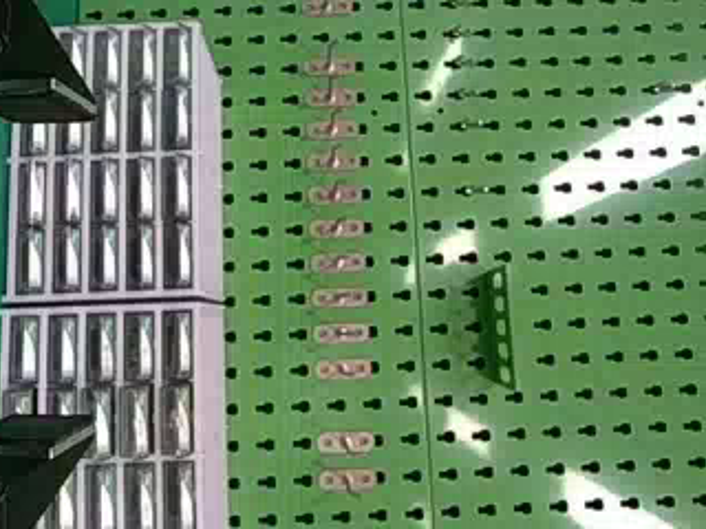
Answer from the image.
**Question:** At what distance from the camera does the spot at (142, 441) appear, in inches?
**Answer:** 18.4 in

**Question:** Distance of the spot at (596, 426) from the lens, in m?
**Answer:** 0.684 m

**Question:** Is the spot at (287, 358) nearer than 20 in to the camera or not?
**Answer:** no

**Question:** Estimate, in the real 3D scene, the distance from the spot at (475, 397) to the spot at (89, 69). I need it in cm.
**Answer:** 65.8 cm

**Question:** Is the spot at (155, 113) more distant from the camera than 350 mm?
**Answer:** yes

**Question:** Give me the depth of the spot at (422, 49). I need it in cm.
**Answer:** 73.5 cm

